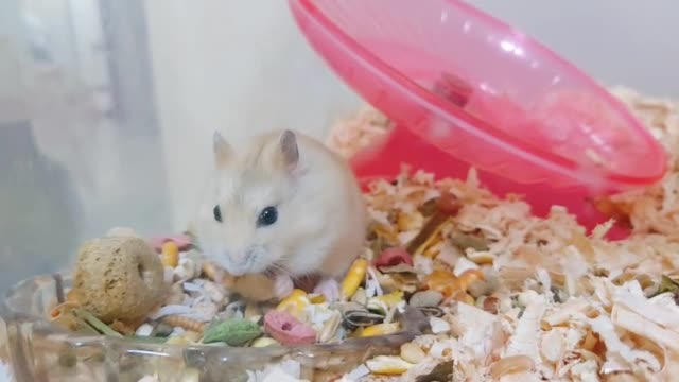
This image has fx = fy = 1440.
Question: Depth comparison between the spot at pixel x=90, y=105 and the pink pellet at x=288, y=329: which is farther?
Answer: That would be the spot at pixel x=90, y=105.

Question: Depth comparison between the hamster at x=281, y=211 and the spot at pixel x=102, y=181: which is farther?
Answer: That would be the spot at pixel x=102, y=181.

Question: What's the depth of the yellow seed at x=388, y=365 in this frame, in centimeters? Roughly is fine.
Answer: Looks like 44 cm.

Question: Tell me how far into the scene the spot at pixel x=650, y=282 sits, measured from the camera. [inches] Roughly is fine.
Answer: It's about 19 in away.

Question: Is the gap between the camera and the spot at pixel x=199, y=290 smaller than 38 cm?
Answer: Nope

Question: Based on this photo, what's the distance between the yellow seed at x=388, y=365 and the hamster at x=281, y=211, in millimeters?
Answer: It's about 73 mm.

